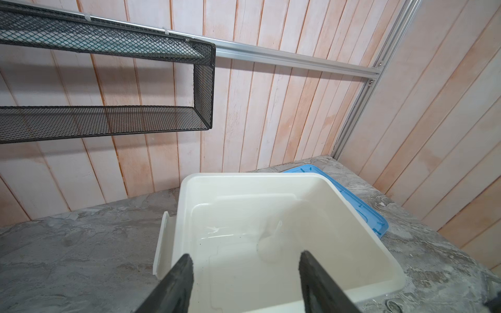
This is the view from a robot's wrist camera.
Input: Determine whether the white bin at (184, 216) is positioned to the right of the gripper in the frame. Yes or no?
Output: No.
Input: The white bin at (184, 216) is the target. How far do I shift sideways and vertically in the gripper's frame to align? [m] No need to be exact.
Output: 0.09 m to the left; 0.10 m down.
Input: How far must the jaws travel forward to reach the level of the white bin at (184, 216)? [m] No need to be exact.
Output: Roughly 0.14 m.
